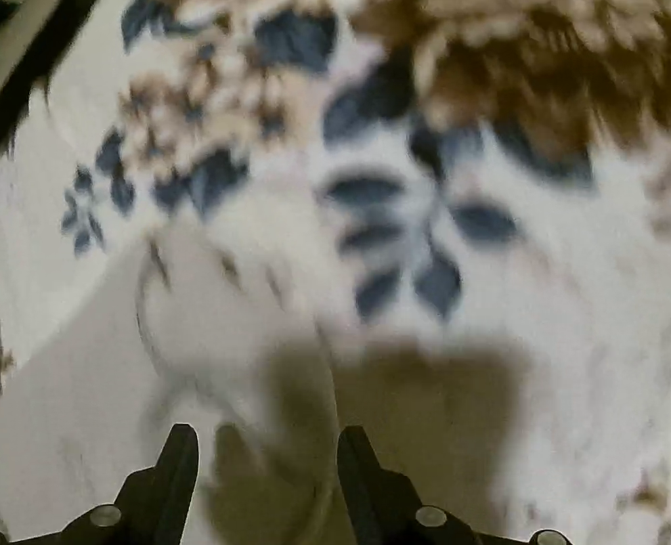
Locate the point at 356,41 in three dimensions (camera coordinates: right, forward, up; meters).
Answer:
(0.014, 0.178, 0.109)

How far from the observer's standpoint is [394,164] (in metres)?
0.172

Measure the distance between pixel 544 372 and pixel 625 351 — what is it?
0.128 ft

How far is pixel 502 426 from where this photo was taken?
0.533 ft

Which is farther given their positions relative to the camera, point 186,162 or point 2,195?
point 2,195

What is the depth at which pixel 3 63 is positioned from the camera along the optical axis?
23.7cm

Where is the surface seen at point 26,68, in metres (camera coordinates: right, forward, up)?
(-0.254, 0.262, 0.192)

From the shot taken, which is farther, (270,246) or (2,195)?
(2,195)

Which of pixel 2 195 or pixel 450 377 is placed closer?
pixel 450 377

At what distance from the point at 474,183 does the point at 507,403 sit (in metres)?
0.090

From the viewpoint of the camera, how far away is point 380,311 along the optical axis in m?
0.175

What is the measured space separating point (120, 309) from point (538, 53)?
0.257 meters

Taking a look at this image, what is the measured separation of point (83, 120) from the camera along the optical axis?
0.246m

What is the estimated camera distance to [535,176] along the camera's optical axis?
152 millimetres

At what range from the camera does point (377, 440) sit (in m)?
0.180

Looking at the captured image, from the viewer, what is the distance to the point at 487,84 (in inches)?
6.20

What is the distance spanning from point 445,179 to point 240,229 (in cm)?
9.7

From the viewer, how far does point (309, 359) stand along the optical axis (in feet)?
0.617

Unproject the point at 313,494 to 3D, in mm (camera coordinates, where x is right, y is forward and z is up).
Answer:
(-9, 199, -115)

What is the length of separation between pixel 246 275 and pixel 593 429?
0.175m

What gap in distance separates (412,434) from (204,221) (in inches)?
5.59
